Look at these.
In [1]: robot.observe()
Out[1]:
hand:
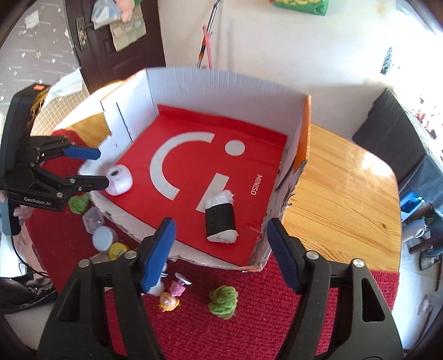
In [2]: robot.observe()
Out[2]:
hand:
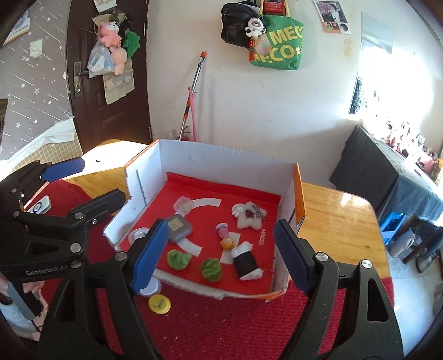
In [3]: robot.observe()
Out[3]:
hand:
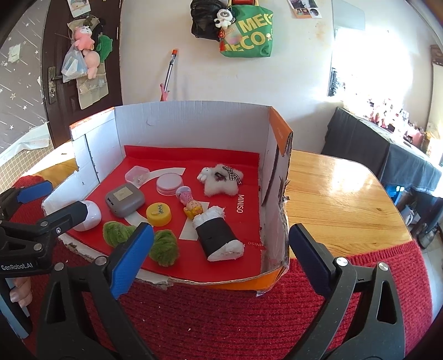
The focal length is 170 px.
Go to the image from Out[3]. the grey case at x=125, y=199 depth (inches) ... 8
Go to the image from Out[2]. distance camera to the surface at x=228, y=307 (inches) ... 8
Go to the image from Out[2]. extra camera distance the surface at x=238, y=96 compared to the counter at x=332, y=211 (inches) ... 31
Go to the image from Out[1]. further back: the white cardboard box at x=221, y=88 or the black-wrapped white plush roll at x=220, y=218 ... white cardboard box
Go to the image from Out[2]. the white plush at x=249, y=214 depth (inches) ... 12
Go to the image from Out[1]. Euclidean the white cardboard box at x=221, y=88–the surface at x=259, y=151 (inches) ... 5
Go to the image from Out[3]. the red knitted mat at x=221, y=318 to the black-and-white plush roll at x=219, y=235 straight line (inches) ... 3
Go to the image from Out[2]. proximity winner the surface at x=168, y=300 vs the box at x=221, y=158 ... surface at x=168, y=300
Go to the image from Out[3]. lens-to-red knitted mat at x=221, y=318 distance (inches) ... 4
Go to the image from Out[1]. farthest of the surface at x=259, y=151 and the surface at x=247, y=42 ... surface at x=247, y=42
